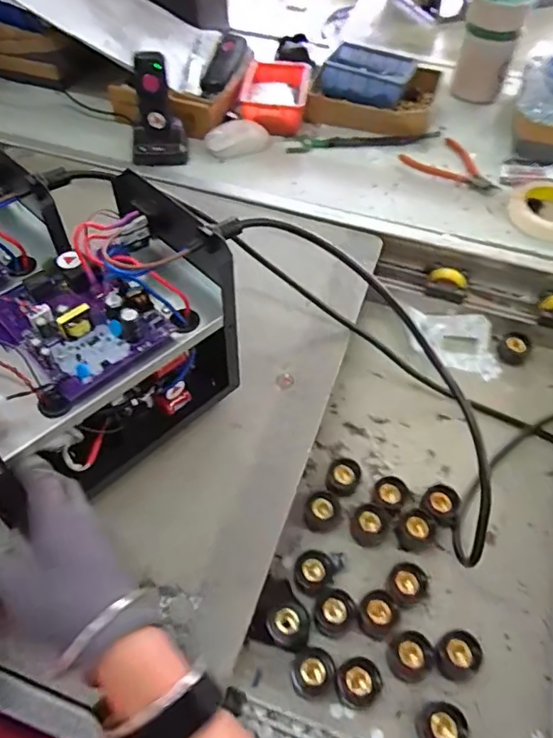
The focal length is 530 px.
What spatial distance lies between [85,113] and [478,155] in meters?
0.631

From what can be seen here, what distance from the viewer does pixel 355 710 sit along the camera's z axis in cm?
45.4

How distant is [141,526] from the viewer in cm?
46.9

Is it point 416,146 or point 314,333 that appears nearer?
point 314,333

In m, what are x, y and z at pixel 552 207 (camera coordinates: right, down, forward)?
(0.379, -0.221, 0.722)

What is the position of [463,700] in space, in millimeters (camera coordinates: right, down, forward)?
(163, 290, 460)

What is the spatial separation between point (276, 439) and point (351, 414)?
142 mm

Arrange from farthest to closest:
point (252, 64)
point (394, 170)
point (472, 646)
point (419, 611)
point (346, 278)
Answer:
point (252, 64)
point (394, 170)
point (346, 278)
point (419, 611)
point (472, 646)

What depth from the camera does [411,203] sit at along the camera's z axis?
745mm

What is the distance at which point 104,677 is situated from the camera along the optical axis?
28.5 centimetres

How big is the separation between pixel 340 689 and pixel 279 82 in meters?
0.871

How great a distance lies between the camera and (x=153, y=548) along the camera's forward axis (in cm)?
45.8

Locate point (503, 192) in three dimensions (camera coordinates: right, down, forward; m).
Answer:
(0.319, -0.248, 0.738)

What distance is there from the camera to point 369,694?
44.6 centimetres

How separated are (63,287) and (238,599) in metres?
0.303

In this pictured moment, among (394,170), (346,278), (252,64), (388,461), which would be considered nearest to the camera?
(388,461)

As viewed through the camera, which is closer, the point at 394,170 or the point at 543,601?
the point at 543,601

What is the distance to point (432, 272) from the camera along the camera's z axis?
0.702 meters

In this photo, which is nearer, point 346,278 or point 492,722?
point 492,722

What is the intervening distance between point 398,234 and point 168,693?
0.603 metres

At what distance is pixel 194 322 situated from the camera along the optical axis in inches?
17.44

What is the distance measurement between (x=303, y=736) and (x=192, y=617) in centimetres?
12.8

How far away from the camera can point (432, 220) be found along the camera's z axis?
72.4cm
